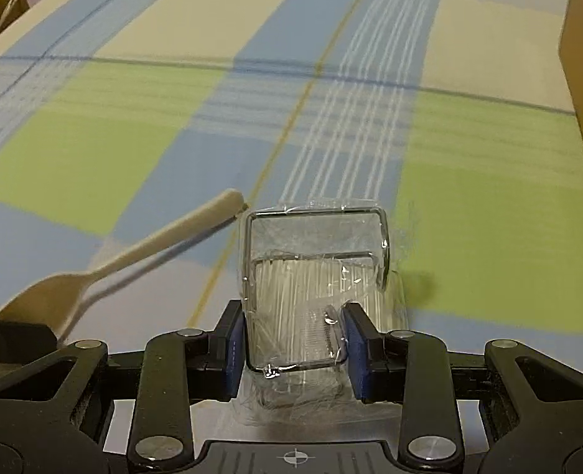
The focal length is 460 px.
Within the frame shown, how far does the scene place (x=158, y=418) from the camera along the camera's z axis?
0.220ft

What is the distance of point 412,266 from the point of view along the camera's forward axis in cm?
22.0

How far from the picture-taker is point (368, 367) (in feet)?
0.33

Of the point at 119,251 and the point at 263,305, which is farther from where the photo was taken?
the point at 119,251

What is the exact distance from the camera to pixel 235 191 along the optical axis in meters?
0.25

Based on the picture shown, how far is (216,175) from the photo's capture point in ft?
0.89

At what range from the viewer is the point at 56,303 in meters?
0.20

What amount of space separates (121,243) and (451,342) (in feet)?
0.58

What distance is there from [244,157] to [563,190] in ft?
0.64

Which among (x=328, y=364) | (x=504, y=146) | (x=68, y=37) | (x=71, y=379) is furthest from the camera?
(x=68, y=37)

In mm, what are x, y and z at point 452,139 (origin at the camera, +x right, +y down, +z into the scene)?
(100, -59, 273)

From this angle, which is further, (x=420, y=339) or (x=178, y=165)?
(x=178, y=165)

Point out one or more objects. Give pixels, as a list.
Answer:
- clear plastic box [315,270]

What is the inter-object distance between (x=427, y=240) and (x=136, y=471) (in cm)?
19.7

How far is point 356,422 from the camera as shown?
151 millimetres

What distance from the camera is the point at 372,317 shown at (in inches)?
5.70

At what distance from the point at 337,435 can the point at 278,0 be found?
399mm

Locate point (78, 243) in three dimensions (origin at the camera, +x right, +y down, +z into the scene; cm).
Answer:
(-12.1, 0.5, 24.6)
